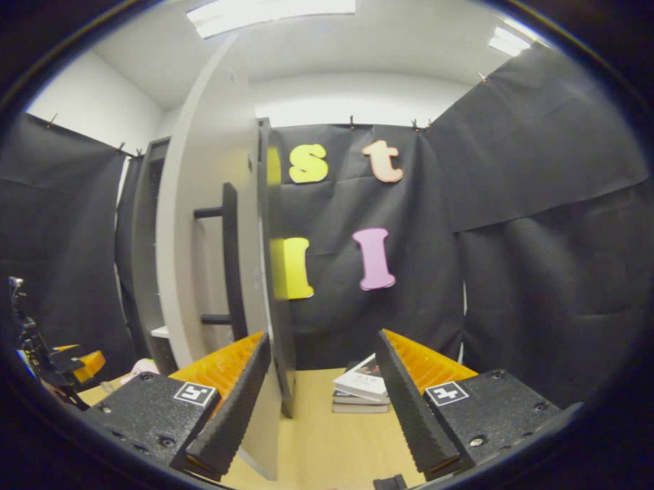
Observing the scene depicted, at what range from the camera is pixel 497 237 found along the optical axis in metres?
0.644

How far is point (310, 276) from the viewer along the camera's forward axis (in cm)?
86.0

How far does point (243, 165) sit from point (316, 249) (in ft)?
1.917

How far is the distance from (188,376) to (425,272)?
0.903 m

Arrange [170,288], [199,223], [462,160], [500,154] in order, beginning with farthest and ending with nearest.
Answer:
[462,160]
[500,154]
[199,223]
[170,288]

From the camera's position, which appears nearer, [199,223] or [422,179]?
[199,223]

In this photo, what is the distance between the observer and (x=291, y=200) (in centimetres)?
89.6

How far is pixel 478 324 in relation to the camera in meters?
0.721

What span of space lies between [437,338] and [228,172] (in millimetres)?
988

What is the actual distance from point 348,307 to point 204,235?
0.745 meters

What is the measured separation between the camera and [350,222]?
0.898 metres

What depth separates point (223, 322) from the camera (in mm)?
148

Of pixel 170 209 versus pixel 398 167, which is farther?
pixel 398 167

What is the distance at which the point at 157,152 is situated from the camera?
0.443m

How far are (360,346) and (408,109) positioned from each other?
57.22 inches

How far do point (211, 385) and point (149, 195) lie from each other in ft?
1.989

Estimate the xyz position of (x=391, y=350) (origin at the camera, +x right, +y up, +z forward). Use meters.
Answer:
(0.037, -0.068, 0.114)

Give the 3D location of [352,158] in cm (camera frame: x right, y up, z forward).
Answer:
(11.4, 43.9, 95.1)

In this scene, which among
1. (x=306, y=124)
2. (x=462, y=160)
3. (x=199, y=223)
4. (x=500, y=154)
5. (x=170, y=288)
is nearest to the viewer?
(x=170, y=288)

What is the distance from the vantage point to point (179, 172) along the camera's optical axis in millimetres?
126

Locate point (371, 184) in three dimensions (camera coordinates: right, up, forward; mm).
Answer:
(188, 291, 918)

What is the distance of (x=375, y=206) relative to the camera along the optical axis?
90.8cm

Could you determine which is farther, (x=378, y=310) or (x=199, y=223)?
(x=378, y=310)
